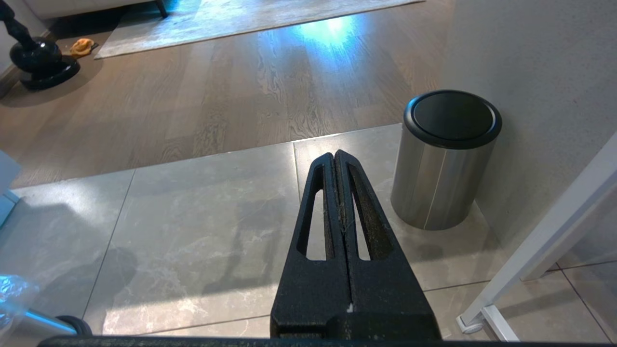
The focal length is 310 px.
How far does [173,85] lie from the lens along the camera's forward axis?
144.5 centimetres

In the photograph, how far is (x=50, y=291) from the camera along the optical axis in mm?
840

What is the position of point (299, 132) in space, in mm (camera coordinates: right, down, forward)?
(-40, -161, 1134)

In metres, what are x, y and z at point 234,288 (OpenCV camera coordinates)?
(-0.192, 0.283, 0.782)

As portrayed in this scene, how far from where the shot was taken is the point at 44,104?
146.8cm

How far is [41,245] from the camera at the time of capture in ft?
3.093

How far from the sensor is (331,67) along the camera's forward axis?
1390 millimetres

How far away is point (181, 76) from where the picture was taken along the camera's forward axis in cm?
149.6

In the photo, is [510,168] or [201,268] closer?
[510,168]

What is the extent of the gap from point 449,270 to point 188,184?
81.7 cm

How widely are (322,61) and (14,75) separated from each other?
1698mm

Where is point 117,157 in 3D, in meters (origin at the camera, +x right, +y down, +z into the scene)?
(-0.728, -0.073, 1.165)

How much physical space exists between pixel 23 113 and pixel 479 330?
1.968 metres

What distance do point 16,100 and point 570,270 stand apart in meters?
2.285

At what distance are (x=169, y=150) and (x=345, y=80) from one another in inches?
29.92

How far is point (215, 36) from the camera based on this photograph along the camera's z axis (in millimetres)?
1726

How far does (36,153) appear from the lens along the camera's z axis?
4.037ft

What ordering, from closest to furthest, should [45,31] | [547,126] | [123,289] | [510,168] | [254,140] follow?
[547,126] < [510,168] < [123,289] < [254,140] < [45,31]

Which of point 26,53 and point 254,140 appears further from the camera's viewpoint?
point 26,53

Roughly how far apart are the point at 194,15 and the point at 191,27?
175 millimetres

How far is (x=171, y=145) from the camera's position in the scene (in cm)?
117.6

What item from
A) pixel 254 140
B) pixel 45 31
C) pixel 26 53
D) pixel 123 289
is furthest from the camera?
pixel 45 31

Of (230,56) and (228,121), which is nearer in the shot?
(228,121)
